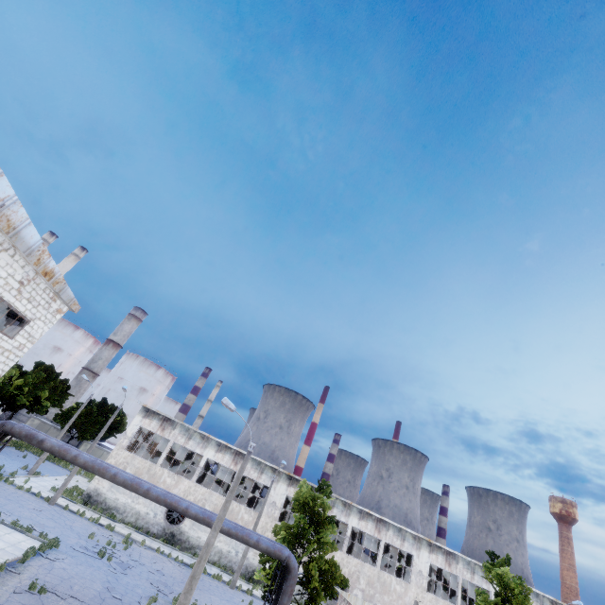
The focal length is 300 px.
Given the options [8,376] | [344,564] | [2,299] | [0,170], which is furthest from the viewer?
[8,376]

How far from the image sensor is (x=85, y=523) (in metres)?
25.0

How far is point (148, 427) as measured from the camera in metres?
33.6

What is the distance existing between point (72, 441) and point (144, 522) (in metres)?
29.9

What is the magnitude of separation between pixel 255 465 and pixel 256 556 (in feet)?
26.7

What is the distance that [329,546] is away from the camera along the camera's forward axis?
61.7 feet

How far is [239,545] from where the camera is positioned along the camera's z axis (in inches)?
1210

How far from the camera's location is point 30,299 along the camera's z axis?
13.5 m

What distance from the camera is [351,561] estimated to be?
32406mm

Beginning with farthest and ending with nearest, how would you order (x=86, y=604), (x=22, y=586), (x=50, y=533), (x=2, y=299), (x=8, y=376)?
(x=8, y=376), (x=50, y=533), (x=86, y=604), (x=22, y=586), (x=2, y=299)

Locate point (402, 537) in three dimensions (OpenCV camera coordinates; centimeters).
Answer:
(1144, 2694, 3469)

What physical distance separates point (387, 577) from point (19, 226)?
1711 inches

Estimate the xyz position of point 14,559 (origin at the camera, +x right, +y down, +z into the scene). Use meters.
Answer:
(-14.59, 13.01, 15.34)

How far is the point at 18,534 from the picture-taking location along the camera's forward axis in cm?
1816

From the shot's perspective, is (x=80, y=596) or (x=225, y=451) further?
(x=225, y=451)

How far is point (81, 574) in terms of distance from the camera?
673 inches

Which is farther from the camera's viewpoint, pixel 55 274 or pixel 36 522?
pixel 36 522

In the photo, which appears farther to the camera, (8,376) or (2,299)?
(8,376)

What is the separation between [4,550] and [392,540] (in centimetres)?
3475

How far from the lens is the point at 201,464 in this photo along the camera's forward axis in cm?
3319

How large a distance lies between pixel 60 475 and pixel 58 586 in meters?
28.8

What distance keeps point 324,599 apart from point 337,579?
121cm

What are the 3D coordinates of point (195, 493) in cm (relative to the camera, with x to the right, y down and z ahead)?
(-1129, 2014, 3183)
